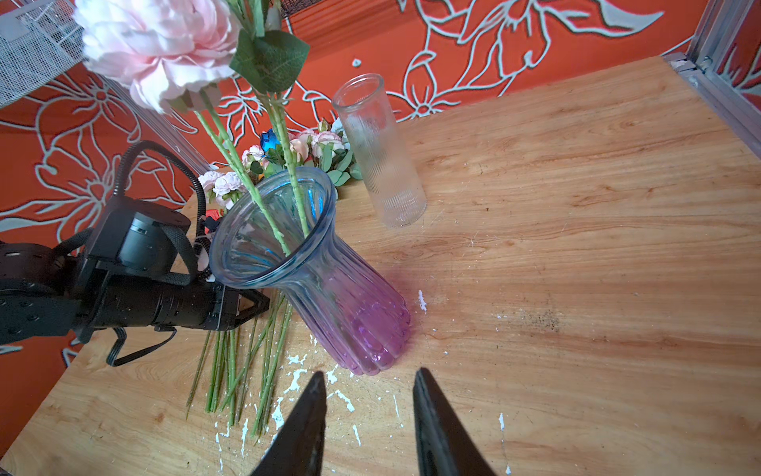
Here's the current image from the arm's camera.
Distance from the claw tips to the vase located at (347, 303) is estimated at 14.2cm.
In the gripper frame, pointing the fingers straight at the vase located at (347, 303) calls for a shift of 1.9cm left and 7.2cm down.
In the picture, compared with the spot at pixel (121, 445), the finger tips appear higher.
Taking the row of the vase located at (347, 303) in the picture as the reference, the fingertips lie below it.
